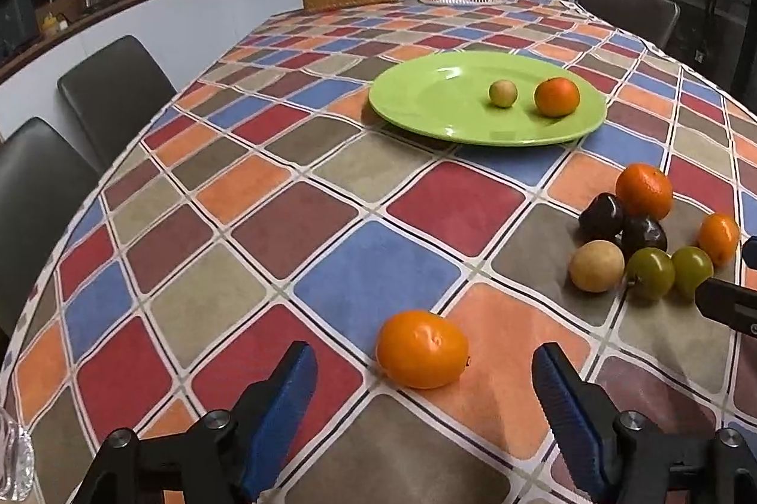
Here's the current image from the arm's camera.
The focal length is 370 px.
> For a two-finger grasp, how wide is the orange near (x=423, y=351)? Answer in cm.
3.7
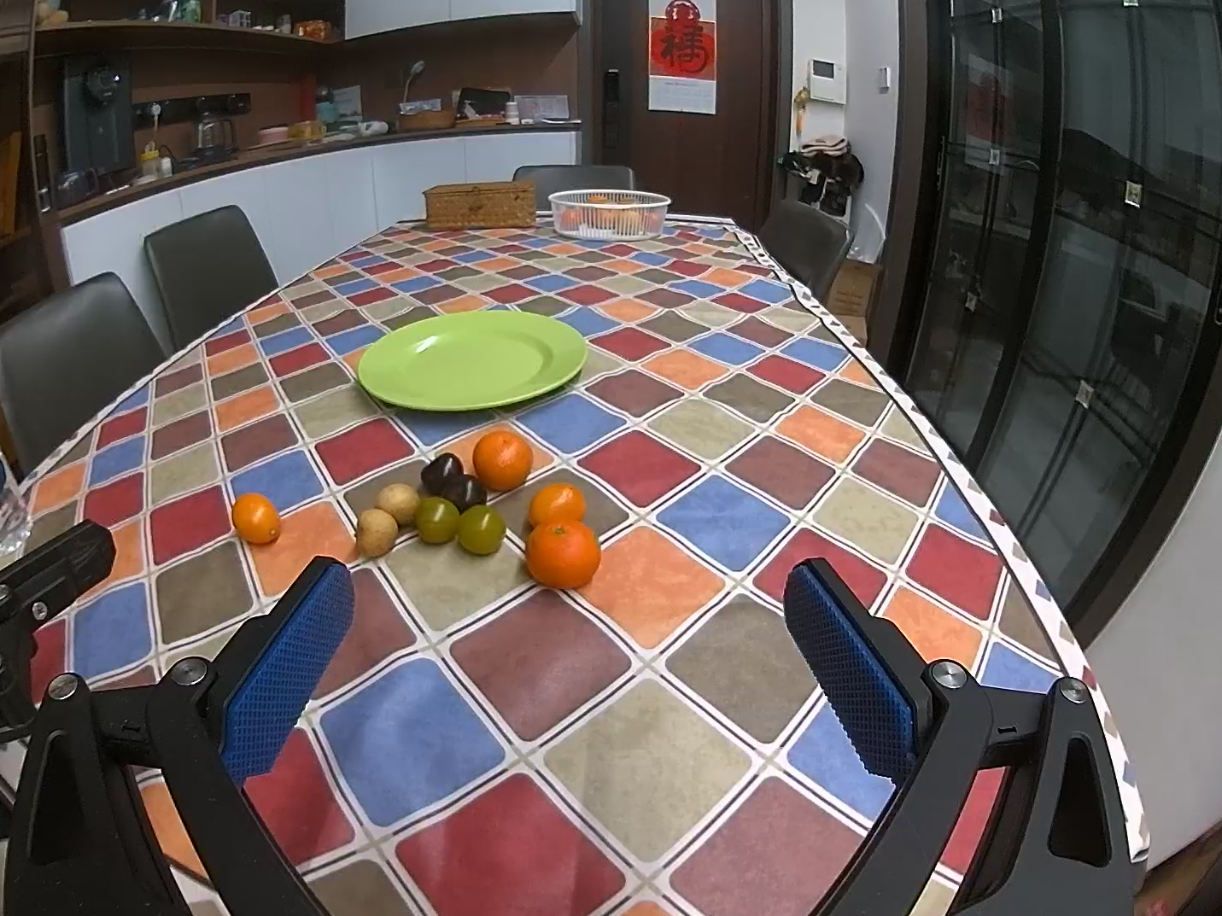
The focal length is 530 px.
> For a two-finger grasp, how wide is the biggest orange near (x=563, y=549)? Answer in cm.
3.9
